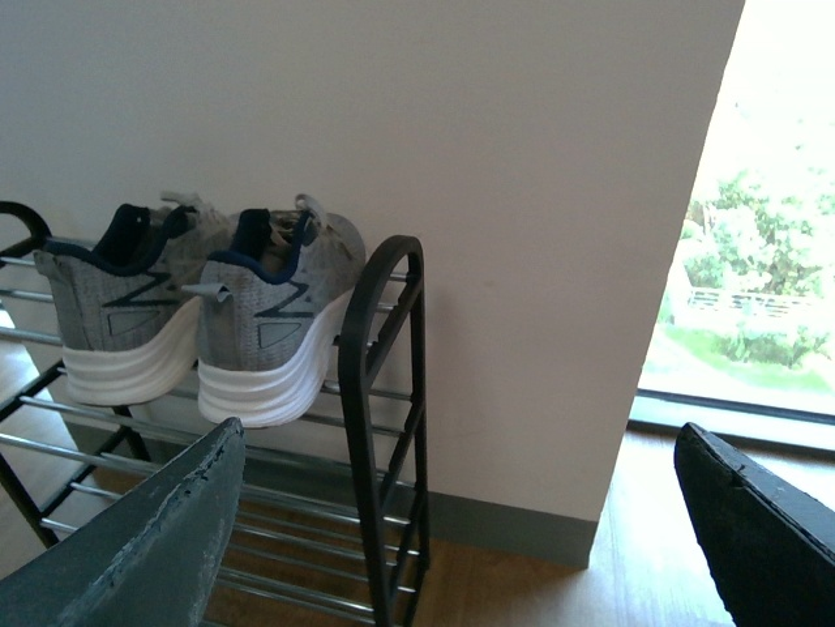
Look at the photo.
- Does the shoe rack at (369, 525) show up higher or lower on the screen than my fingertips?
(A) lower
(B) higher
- A
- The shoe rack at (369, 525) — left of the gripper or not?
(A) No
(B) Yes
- B
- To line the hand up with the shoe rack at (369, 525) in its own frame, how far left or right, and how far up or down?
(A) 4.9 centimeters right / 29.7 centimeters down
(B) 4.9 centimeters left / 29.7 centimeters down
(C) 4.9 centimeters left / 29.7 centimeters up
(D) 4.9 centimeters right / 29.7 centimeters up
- B
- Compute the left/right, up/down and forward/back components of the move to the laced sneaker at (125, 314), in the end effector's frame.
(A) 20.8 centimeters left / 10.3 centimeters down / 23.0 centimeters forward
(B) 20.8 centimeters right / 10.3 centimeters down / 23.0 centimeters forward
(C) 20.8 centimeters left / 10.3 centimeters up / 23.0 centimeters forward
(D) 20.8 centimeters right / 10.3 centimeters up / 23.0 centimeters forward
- A
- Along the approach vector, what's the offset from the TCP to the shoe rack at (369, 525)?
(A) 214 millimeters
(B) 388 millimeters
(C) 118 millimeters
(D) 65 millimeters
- A
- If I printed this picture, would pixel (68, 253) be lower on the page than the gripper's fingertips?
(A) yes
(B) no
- B
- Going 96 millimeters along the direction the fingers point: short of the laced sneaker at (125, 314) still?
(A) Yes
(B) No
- A
